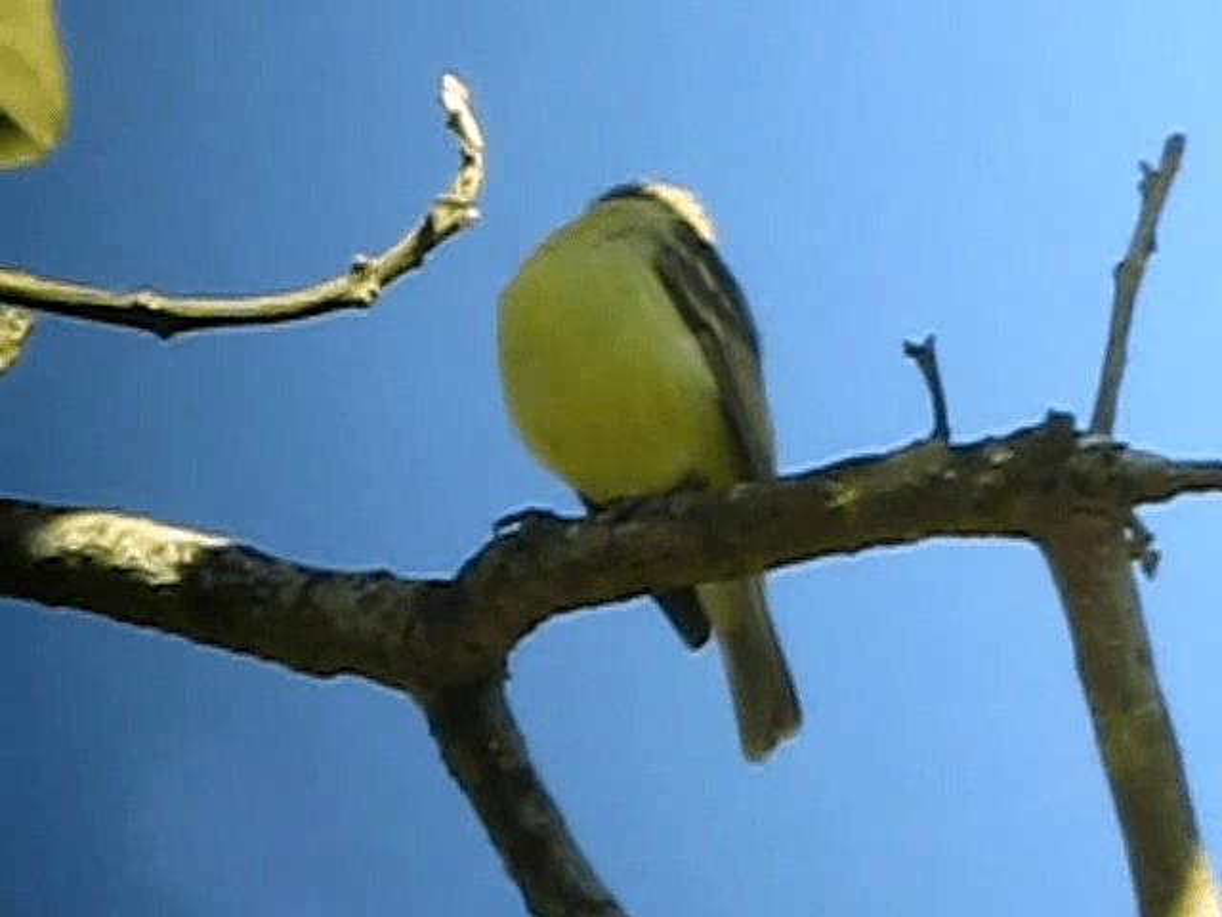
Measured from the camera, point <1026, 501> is 947mm away.
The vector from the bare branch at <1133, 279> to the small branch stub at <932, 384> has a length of 59mm.
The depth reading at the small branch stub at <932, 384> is 1002mm.
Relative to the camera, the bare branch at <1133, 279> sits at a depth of 986mm.
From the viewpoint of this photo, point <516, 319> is 1424mm away.
